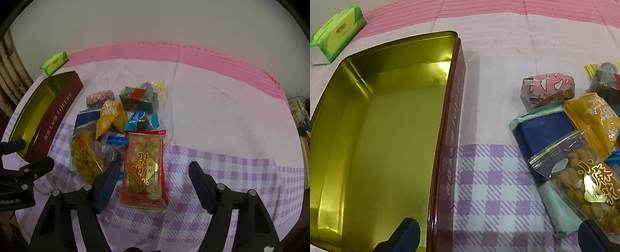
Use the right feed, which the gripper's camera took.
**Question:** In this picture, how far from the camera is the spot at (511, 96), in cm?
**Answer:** 22.1

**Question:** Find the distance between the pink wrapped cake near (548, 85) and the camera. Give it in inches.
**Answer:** 7.3

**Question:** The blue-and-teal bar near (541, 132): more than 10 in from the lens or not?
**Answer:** no

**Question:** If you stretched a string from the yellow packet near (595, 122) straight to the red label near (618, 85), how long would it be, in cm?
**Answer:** 6.1

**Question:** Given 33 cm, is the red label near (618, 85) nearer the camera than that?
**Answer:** yes

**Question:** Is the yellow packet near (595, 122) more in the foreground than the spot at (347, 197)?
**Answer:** yes

